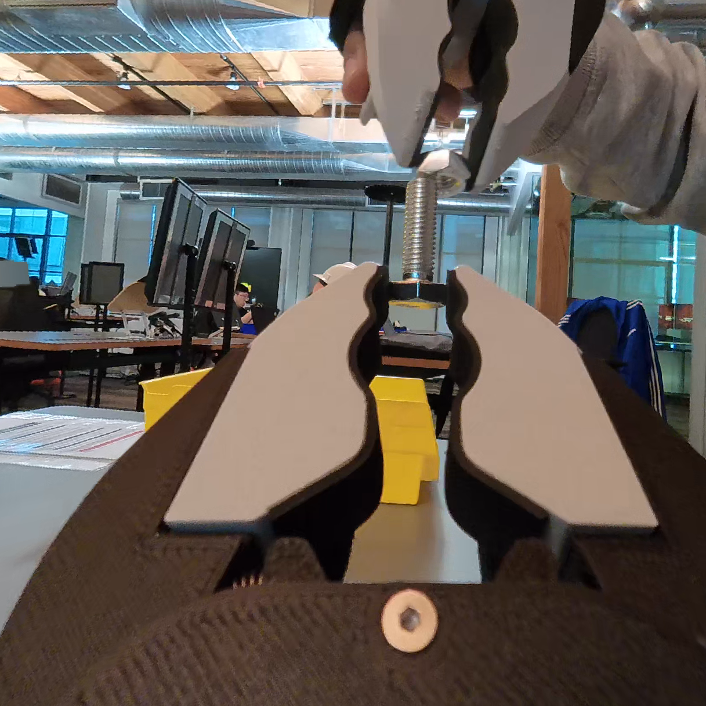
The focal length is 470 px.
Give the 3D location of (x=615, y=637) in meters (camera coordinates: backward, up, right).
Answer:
(-0.049, -0.029, 0.028)

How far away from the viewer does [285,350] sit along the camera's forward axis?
0.097 metres

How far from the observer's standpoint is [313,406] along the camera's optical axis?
0.084 metres

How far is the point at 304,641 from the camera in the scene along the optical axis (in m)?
0.053

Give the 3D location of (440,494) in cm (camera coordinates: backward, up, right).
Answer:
(-50.4, -14.6, 9.6)

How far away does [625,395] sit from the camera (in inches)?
3.09

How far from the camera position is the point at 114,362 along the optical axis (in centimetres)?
260.5

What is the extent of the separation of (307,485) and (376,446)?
0.042 ft

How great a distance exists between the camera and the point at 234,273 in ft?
5.390

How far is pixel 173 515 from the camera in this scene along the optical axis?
0.072 metres

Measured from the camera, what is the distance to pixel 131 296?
2.768 meters

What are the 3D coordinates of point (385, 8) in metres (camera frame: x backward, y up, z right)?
(-0.126, 0.101, 0.010)

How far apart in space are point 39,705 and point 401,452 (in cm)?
41.7

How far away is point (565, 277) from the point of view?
2825 millimetres
